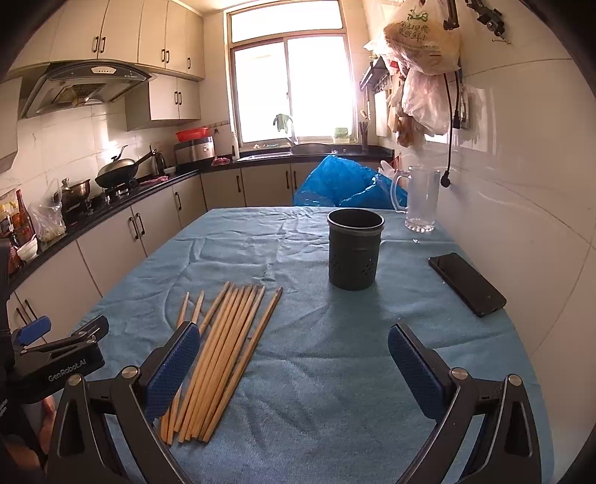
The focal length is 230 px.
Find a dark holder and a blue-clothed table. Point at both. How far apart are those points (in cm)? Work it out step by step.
Dark holder: pixel (355, 253), depth: about 29.8 cm
Blue-clothed table: pixel (335, 372), depth: about 21.1 cm
Gap in the image plane: about 12.9 cm
Depth gap = 29.8 - 21.1 = 8.7 cm
Straight-line distance = sqrt(gap in the image plane^2 + depth gap^2) = sqrt(12.9^2 + 8.7^2) = 15.6 cm
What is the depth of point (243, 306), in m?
0.306
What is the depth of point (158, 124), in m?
1.486
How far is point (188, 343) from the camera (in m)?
0.095
